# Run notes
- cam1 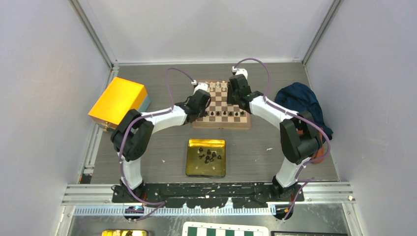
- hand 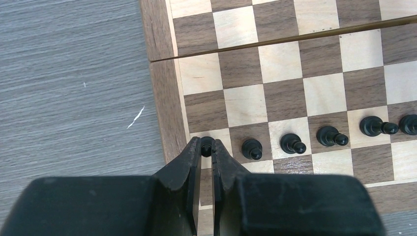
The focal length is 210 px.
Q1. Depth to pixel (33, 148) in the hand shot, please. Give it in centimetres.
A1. Around 19.6 cm.

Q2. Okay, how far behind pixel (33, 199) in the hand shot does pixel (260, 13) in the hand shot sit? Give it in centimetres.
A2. Around 12.7 cm.

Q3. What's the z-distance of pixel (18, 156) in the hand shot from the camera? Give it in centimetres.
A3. Around 19.7 cm.

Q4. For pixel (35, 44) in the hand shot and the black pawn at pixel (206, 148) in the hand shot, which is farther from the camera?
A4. Pixel (35, 44) in the hand shot.

